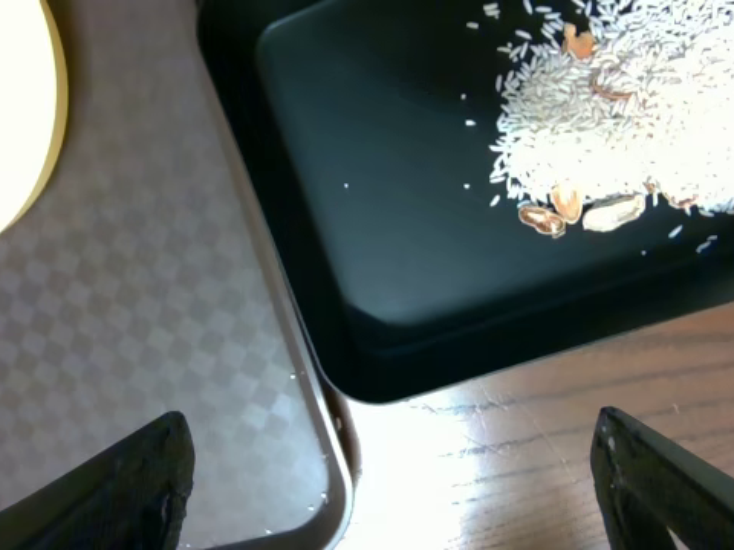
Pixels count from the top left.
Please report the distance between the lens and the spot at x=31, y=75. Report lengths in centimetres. Roughly 24.5 centimetres
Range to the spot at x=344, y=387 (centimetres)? Roughly 21.2 centimetres
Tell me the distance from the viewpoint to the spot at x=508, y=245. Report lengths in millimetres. Roughly 231 millimetres
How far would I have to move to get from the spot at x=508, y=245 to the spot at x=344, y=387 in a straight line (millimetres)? Roughly 99 millimetres
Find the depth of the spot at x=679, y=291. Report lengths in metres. Roughly 0.208 metres
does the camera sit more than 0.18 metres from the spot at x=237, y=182 Yes
